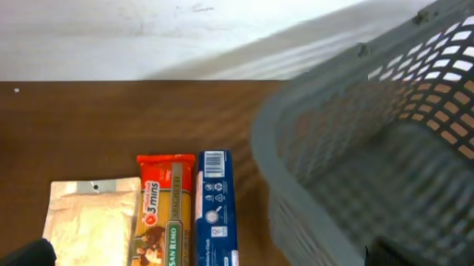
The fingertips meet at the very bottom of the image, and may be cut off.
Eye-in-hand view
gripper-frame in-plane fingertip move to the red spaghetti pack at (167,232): 8 cm left, 24 cm down
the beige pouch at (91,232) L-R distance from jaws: 21 cm left
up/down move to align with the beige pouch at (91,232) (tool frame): 25 cm down
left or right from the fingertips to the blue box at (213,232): left
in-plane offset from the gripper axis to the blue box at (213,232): 1 cm left, 21 cm down
